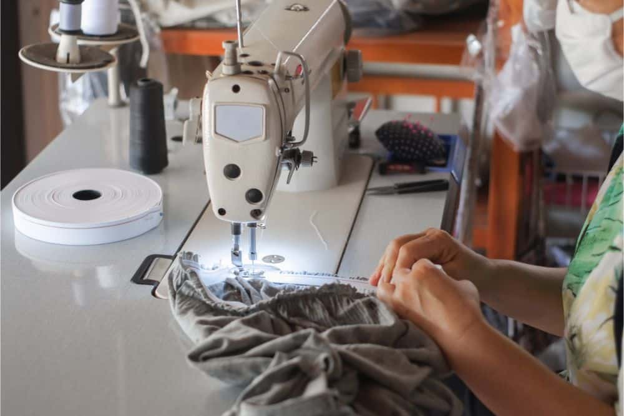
| direct distance the plastic bag near [523, 93]–the metal thread rod near [114, 82] | 65 cm |
| the metal thread rod near [114, 82] measured width | 2 cm |
| the round metal spool plate near [50, 63] z distance from camera | 167 cm |
| longest side of the white elastic tape roll near [87, 206] | 18 cm |
